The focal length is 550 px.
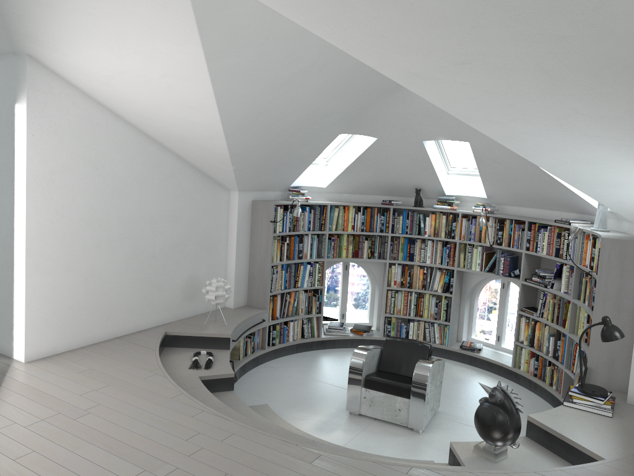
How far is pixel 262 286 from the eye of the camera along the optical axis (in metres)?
6.97

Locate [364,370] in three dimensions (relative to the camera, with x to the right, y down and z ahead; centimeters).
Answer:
(49, 153, 564)

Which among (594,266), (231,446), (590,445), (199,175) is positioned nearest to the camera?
(231,446)

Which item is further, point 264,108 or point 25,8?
point 264,108

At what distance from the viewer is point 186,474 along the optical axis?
322 centimetres

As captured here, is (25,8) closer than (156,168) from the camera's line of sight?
Yes

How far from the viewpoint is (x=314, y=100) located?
204 inches

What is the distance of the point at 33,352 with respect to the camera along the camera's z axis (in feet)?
15.8

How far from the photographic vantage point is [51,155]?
4757 mm

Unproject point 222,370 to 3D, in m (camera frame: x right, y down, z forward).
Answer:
(-0.91, 1.44, 5.29)

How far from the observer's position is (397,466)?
11.3 feet

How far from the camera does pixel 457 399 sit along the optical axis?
6.24 m

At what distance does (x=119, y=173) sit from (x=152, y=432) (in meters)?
2.67

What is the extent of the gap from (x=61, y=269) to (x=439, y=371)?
386 cm

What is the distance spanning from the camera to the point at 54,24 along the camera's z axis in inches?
152

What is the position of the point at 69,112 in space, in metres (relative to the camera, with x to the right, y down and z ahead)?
(-2.19, -0.96, 4.86)

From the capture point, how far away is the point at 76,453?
3.37 m

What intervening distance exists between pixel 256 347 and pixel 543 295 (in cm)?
356

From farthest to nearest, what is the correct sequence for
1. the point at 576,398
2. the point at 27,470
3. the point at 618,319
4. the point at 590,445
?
the point at 618,319
the point at 576,398
the point at 590,445
the point at 27,470

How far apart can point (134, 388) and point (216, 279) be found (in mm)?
1900

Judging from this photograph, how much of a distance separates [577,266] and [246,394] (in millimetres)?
3823

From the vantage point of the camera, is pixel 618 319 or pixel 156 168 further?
pixel 156 168

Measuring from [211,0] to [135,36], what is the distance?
2.63ft
